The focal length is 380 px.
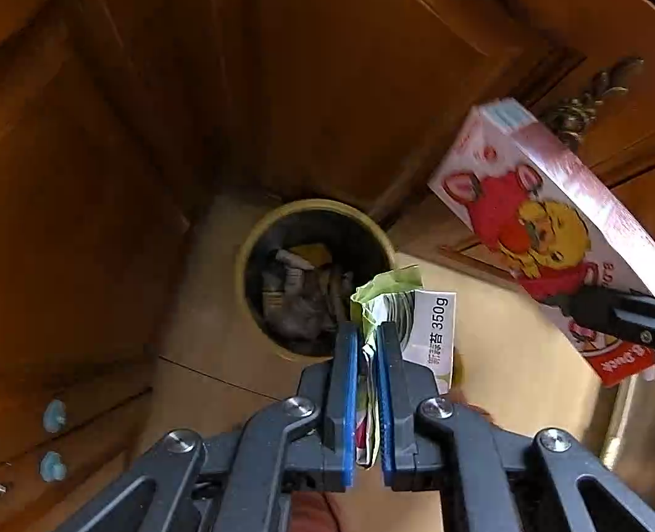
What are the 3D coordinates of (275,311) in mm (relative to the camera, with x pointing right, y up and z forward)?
(-93, -82, 672)

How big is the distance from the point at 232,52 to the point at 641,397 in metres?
1.045

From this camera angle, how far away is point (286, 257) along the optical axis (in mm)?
689

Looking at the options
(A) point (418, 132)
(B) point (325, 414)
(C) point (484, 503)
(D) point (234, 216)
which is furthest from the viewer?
(D) point (234, 216)

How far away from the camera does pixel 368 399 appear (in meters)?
0.105

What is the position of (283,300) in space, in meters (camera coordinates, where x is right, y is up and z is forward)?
(-0.078, -0.062, 0.676)

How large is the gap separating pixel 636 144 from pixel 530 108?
0.099 metres

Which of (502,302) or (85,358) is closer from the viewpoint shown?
(85,358)

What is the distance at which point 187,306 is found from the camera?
71.2 cm

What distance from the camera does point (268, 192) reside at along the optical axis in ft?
2.145

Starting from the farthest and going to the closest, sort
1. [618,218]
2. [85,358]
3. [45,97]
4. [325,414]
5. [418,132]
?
[85,358], [418,132], [45,97], [618,218], [325,414]

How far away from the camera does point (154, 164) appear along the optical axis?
415mm

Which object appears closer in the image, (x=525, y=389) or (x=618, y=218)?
(x=618, y=218)

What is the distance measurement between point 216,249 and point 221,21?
519 mm

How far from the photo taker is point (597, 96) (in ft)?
0.615

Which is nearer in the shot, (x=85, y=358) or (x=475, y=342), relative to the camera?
(x=85, y=358)

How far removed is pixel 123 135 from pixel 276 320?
434mm

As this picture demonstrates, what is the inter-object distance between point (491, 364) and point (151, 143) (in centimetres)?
77.6

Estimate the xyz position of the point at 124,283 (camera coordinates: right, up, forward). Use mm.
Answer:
(-264, -27, 445)

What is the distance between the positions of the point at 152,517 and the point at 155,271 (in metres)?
0.558

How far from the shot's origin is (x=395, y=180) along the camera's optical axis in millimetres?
437

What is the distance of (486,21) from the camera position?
0.587 feet

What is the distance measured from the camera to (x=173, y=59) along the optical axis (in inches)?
12.72
